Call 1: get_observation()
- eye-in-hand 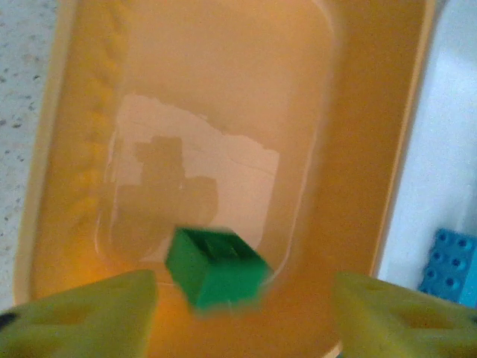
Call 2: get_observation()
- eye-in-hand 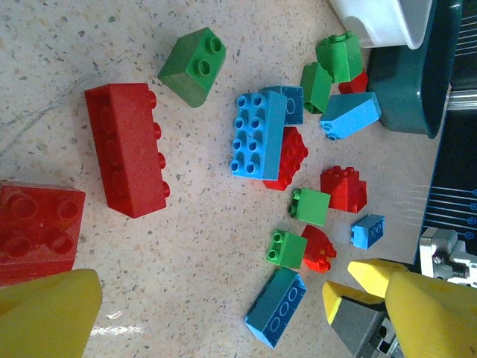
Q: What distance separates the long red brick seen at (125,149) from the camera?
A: 133 millimetres
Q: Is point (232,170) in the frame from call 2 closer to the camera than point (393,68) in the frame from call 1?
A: no
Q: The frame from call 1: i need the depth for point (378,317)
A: 62 millimetres
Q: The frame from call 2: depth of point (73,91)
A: 144 millimetres
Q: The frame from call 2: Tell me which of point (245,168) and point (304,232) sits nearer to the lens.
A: point (245,168)
